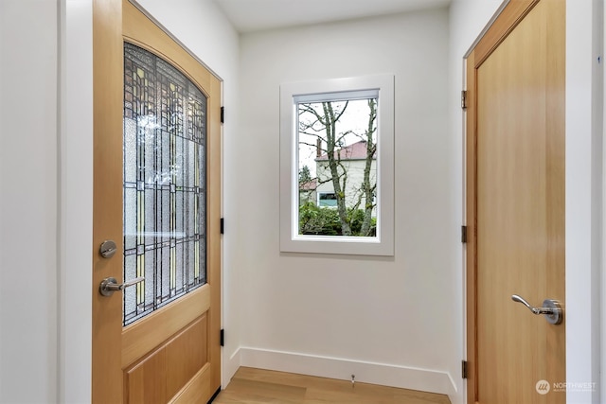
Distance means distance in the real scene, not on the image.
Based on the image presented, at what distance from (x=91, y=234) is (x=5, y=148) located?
0.33 m

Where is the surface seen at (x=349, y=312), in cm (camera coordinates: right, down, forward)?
(32, 75, 194)

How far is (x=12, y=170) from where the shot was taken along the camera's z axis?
0.67 metres

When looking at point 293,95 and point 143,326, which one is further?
point 293,95

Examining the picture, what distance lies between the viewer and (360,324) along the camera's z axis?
1.93 meters

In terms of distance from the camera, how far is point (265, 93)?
205cm

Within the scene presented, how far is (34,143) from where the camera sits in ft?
2.38

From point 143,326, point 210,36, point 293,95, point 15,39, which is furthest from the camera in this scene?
point 293,95

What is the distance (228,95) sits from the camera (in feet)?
6.27

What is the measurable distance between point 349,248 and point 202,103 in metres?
1.29

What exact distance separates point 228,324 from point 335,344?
74 cm

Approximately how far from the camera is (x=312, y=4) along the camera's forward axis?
176 cm

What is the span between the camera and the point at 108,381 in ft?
3.25

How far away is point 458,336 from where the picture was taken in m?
1.63

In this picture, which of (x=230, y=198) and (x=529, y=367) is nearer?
(x=529, y=367)

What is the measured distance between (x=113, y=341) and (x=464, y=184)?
1743 millimetres

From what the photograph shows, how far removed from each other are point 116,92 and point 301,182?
1.28 meters

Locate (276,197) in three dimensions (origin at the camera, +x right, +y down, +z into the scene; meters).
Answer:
(-0.19, -0.03, 2.04)

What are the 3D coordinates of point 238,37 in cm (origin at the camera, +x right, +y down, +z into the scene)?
(-47, -119, 206)

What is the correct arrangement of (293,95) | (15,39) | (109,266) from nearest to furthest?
(15,39)
(109,266)
(293,95)

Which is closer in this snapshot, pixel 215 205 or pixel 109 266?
pixel 109 266

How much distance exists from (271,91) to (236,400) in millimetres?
2034

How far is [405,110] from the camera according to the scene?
6.07ft
